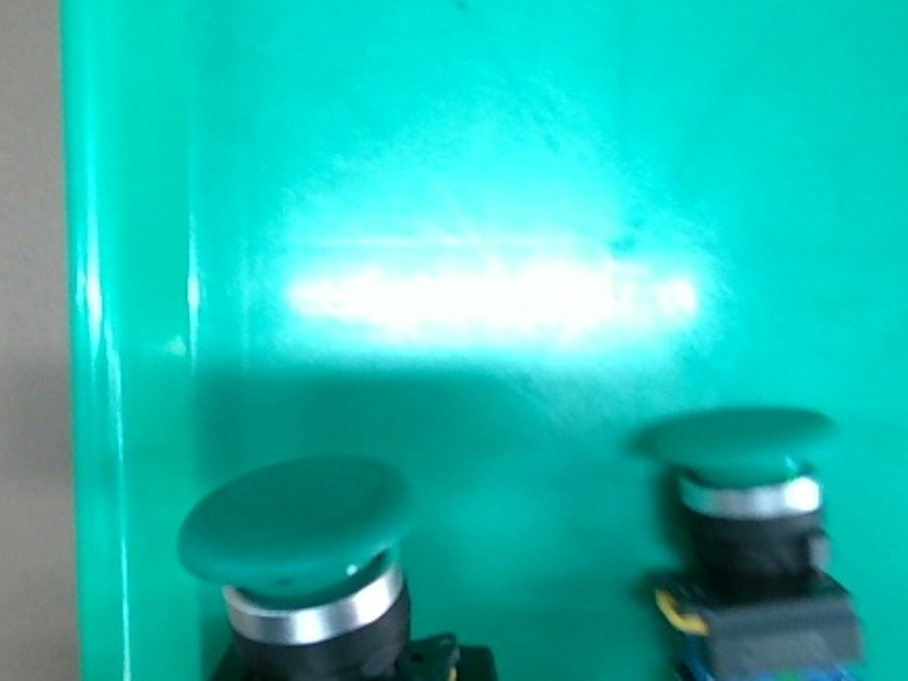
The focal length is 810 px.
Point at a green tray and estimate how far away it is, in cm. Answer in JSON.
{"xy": [459, 190], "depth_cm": 19.7}
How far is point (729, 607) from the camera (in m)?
0.176
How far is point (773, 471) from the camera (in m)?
0.174
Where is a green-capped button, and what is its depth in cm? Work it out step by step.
Location: (292, 534)
Opposite edges: (183, 558), (408, 508)
Span in pixels = sqrt((408 - 183)^2 + (558 - 508)^2) = 230 px
True span ≈ 3.5 cm
Depth = focal length * true span / span in pixels = 810 * 3.5 / 230 = 12.3 cm
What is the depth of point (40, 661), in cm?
20.5
